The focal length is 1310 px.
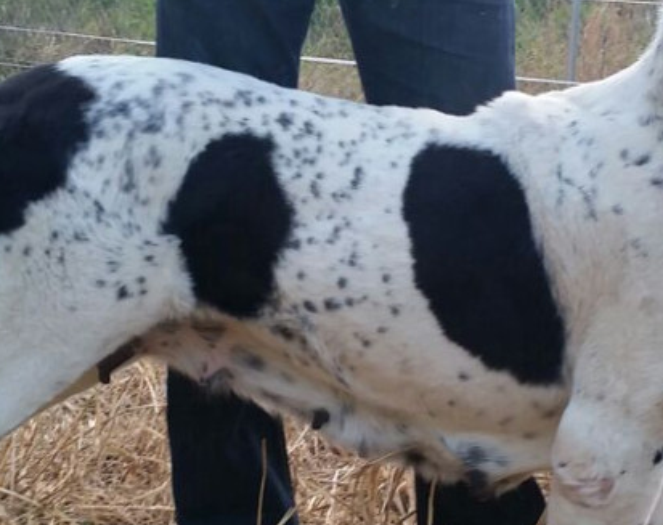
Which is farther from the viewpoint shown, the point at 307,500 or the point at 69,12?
the point at 69,12

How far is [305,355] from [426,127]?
506 mm

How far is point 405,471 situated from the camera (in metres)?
3.41

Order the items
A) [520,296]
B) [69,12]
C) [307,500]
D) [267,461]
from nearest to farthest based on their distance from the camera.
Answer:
[520,296] → [267,461] → [307,500] → [69,12]

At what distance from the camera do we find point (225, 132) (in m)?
2.52

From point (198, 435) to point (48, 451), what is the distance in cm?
97

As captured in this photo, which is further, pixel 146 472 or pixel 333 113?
pixel 146 472

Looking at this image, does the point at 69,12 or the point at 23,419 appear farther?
the point at 69,12

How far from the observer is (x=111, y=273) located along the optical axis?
250 centimetres

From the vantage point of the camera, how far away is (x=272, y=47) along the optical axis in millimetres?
2870

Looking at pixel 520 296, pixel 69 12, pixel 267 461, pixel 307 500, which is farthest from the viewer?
pixel 69 12

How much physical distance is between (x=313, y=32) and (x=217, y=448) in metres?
6.20

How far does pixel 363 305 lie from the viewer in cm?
249

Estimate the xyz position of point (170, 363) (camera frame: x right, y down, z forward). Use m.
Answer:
(-0.33, 0.21, 2.73)

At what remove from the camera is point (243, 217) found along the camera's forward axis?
2.49 metres

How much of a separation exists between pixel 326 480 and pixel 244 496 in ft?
2.73

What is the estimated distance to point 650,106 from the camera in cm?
247

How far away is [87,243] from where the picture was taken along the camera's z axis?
2.49 meters

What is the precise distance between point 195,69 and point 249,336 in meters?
0.54

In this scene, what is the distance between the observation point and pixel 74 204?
250 centimetres

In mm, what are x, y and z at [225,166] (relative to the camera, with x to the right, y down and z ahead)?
(-200, -182, 2504)

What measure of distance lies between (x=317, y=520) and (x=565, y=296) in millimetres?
1266

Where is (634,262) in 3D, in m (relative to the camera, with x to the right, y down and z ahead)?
(0.55, 0.00, 2.37)
